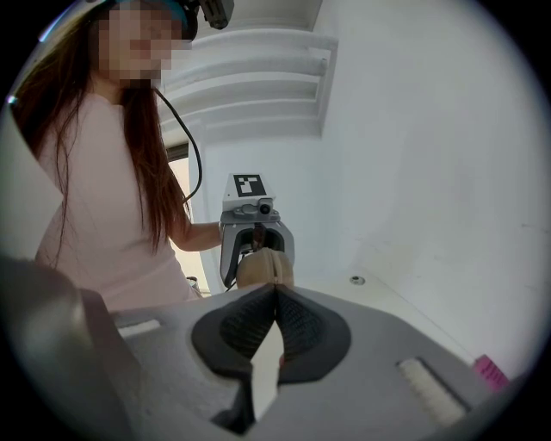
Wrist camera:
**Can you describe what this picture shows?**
A fisheye view past a gripper's black jaws shows a long-haired person in a pale pink top with a second gripper and a tan rounded object in front of a white wall.

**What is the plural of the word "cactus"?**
The plural of "cactus" is "cacti" or "cactuses".

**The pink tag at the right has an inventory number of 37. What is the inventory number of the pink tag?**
37

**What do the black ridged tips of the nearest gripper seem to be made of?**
They seem to be made of rubber or a soft plastic.

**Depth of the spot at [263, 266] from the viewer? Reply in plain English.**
The camera is 13 centimeters from the spot at [263, 266].

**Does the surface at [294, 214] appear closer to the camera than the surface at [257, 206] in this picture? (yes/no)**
No.

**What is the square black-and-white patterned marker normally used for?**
Tracking position with a camera

